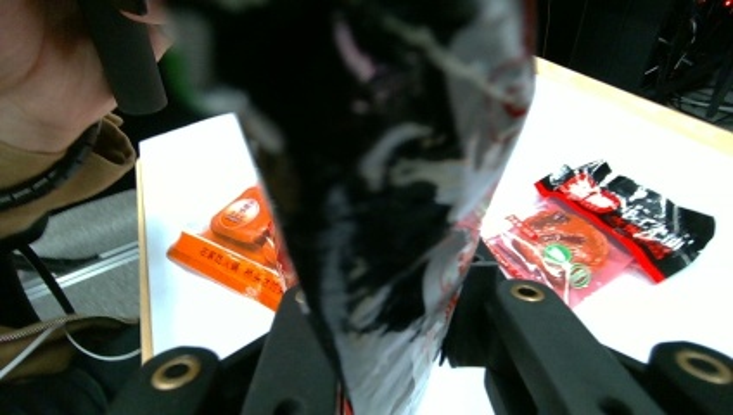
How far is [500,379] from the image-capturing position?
7.2 centimetres

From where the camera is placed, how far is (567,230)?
0.903 ft

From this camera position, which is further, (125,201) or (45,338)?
(125,201)

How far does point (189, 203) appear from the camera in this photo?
15.17 inches

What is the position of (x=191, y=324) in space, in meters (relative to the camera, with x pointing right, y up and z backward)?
(-0.131, -0.087, -0.280)

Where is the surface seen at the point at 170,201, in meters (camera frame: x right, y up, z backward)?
(-0.204, 0.006, -0.391)

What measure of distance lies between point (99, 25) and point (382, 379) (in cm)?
19.9

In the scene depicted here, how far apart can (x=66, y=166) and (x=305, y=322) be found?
0.204 metres

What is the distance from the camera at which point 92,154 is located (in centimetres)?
21.0

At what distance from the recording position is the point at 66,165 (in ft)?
0.658

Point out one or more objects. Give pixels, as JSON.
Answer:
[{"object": "glossy black bag", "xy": [389, 173]}]

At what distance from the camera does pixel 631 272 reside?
26.7cm

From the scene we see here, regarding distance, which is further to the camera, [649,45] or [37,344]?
[649,45]

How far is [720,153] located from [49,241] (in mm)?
1831

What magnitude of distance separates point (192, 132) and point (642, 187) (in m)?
0.495

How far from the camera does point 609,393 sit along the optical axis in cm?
4.9

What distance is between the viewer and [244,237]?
312 millimetres

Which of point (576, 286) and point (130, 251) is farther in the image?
point (130, 251)
